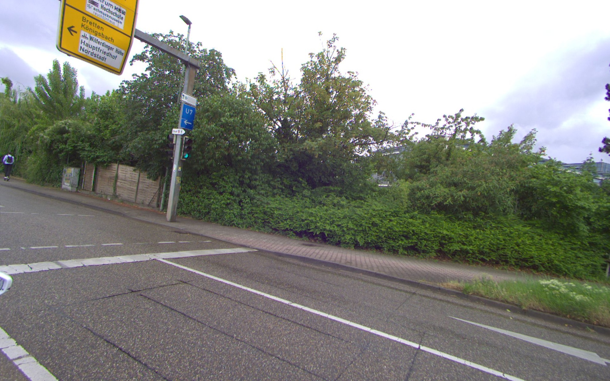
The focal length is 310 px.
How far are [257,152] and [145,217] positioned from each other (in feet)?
17.6

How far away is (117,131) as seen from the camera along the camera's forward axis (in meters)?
17.1

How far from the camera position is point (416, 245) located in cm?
1193

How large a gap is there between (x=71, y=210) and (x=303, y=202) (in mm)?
8999

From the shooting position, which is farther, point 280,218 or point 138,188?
point 138,188

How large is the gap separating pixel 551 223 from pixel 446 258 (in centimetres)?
435

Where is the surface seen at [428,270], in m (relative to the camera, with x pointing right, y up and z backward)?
(3.46, -1.97, -8.93)

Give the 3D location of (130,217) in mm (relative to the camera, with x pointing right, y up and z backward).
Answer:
(-7081, -692, -12611)

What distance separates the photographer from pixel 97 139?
18.7 metres

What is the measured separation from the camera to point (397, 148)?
1547 centimetres

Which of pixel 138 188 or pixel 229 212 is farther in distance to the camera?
pixel 138 188

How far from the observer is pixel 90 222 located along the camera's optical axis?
9695 mm

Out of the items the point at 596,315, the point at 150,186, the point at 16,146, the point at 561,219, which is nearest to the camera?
the point at 596,315

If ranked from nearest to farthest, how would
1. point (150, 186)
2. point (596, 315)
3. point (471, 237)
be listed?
point (596, 315)
point (471, 237)
point (150, 186)

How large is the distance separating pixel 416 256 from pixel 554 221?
5.24 metres

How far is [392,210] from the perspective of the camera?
38.7 ft

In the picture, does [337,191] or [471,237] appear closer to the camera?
[471,237]

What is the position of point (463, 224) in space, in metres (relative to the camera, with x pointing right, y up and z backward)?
(5.88, -0.91, -11.73)

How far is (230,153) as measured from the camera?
39.8ft

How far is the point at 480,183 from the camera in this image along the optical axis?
11239 millimetres

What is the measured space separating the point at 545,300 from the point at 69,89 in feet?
86.9

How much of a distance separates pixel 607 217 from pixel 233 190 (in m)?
14.7

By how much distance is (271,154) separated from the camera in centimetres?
1329
